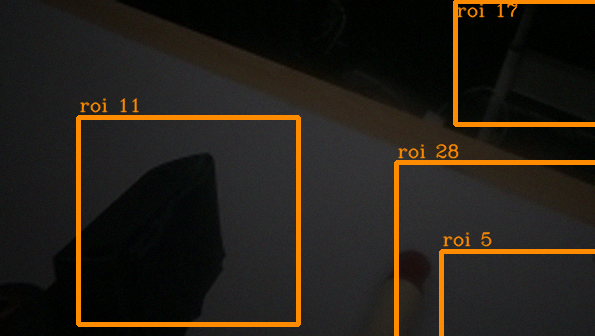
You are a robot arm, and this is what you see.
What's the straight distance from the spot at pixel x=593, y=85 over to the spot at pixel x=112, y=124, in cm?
About 153.0cm
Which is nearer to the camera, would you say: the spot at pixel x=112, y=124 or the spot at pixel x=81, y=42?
The spot at pixel x=112, y=124
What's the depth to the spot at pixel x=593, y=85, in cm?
About 151.1cm
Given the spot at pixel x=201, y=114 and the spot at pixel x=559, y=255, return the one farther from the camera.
The spot at pixel x=201, y=114
